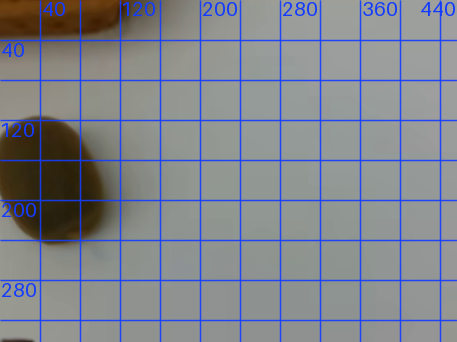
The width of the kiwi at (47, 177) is 2 inches.
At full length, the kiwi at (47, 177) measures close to 3 inches.
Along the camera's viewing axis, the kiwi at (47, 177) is 14 inches out.
